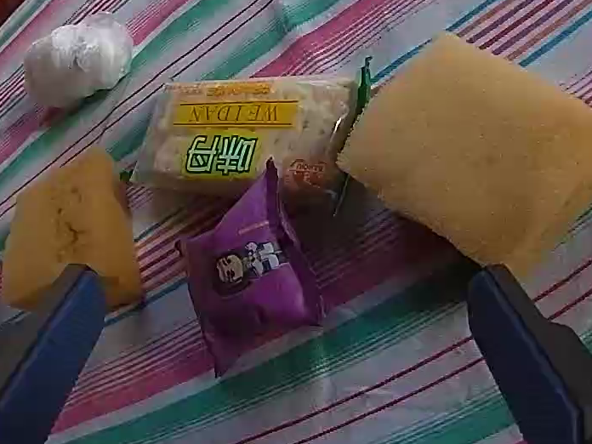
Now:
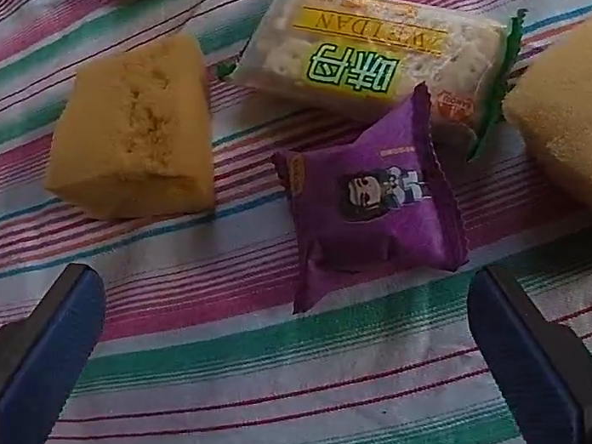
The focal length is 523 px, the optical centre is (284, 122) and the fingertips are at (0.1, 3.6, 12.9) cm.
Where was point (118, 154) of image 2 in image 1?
[53, 266]
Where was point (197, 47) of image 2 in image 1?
[108, 156]
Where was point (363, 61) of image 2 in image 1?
[228, 146]
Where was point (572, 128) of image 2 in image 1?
[397, 175]
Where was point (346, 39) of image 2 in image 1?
[214, 128]
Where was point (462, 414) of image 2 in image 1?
out of view
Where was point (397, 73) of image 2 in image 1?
[256, 151]
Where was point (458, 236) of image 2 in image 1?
[315, 295]
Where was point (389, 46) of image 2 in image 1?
[249, 126]
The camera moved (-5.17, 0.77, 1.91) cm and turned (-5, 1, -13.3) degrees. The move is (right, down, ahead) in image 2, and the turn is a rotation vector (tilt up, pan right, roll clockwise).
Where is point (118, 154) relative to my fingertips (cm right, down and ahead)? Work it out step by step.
In image 1: (53, 266)
Lens distortion: too large to triangulate
Depth by eye ≈ 18.4 cm
Right of the camera ≈ -6.1 cm
Down from the camera ≈ 1.2 cm
From the fingertips = (right, down, depth) − fingertips = (-6.1, 1.2, 18.4) − (0.1, 3.6, 12.9) = (-6.2, -2.4, 5.5) cm
Between the fingers? no
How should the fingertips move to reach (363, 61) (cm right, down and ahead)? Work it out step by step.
In image 1: (228, 146)
Lens distortion: small
Corrected for the turn = (228, 146) rotated by (5, -1, 13.3) degrees = (220, 86)
Disparity in x = 220 − 363 = -143 px
Pixels from centre = 220 − 284 = -64 px
Depth = (focal length × move right − pixels from centre × move ahead) ÷ disparity = (523 × (-5.17) − (-64) × 1.91) ÷ (-143) = (-2703.91 − (-122.24)) ÷ (-143) = -2581.67 ÷ (-143) = 18.1 cm
Right of the camera = (x − centre x) × depth ÷ focal length = (363 − 284) × 18.1 ÷ 523 = 2.7 cm
Down from the camera = (y − centre y) × depth ÷ focal length = (61 − 122) × 18.1 ÷ 523 = -2.1 cm
From the fingertips = (right, down, depth) − fingertips = (2.7, -2.1, 18.1) − (0.1, 3.6, 12.9) = (2.6, -5.7, 5.2) cm
Between the fingers? no
